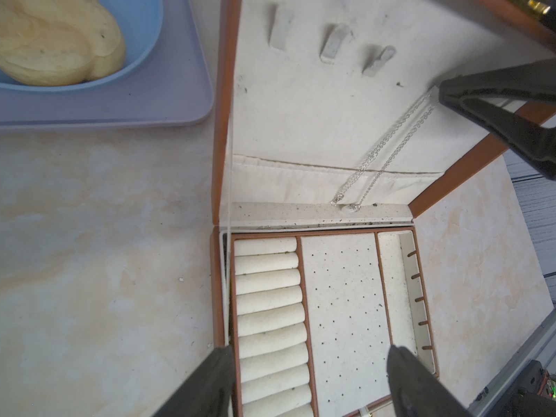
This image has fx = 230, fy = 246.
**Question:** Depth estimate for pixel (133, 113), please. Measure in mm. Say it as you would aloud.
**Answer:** Two hundred thirty-four millimetres.

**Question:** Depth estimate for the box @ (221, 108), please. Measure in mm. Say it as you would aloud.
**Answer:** One hundred twenty millimetres.

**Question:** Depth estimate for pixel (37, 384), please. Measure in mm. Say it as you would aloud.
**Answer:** One hundred seventy-eight millimetres.

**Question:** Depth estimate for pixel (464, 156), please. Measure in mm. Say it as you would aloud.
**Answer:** One hundred ninety-four millimetres.

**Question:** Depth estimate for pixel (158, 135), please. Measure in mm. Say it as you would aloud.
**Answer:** Two hundred forty-two millimetres.

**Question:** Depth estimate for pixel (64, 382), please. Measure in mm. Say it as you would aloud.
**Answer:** One hundred eighty-two millimetres.

